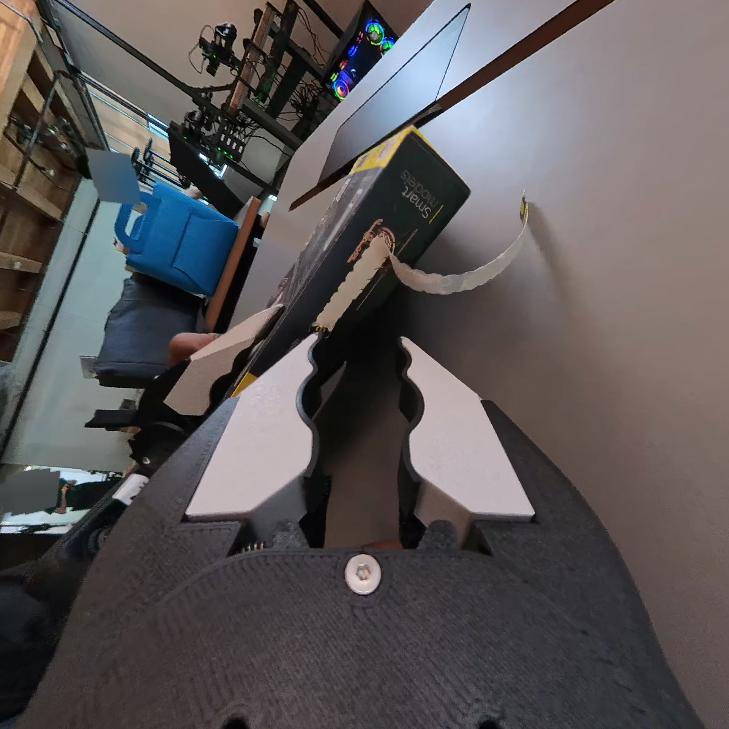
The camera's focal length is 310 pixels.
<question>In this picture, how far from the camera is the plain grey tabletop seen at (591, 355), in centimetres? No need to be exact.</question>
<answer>approximately 12 centimetres</answer>
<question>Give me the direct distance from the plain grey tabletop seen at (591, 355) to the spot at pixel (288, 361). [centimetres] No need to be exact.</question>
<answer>approximately 11 centimetres</answer>
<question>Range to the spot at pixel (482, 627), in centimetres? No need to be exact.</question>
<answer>approximately 5 centimetres</answer>
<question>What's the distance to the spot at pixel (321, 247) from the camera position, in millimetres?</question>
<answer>approximately 159 millimetres</answer>
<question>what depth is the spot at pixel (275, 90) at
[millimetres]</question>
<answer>approximately 2479 millimetres</answer>
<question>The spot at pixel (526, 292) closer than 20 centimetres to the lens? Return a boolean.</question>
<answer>true</answer>
